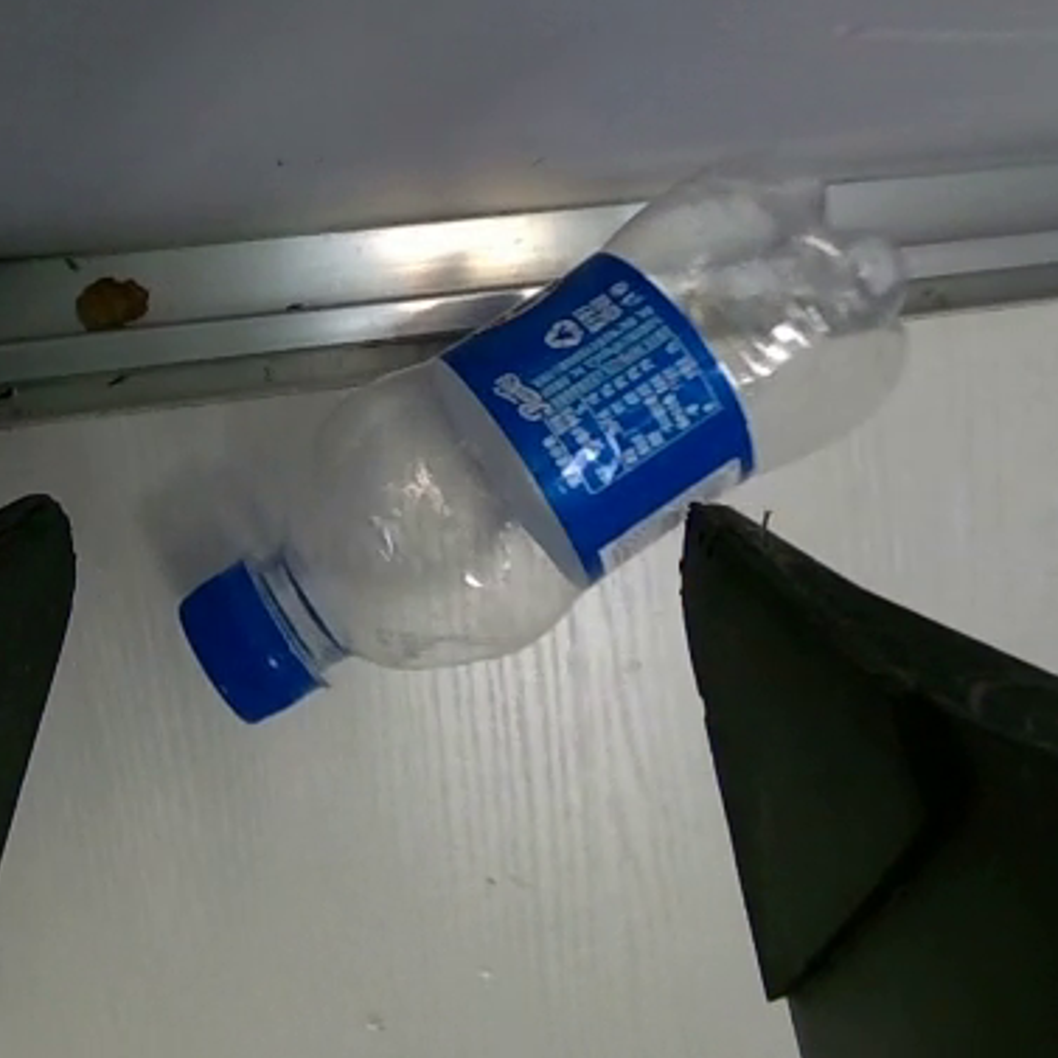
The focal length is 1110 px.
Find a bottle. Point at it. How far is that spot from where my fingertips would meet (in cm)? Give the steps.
Where the fingertips would meet: pixel (371, 527), depth ≈ 14.9 cm
Bottle: pixel (478, 484), depth ≈ 20.4 cm
Ahead = object depth - fingertip depth = 20.4 - 14.9 = 5.5 cm
Right of the fingertips ≈ 1.8 cm
Down from the fingertips ≈ -0.2 cm
Total distance = √(ahead² + right² + down²) = √(5.5² + 1.8² + (-0.2)²) = 5.8 cm
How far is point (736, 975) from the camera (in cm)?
27.6
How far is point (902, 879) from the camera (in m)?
0.082
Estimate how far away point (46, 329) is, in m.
0.253
